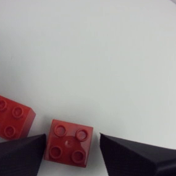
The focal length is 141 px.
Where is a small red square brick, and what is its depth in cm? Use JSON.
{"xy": [69, 142], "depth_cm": 10.2}
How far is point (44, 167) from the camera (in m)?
0.11
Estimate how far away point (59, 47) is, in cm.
14.9
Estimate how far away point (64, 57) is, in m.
0.14
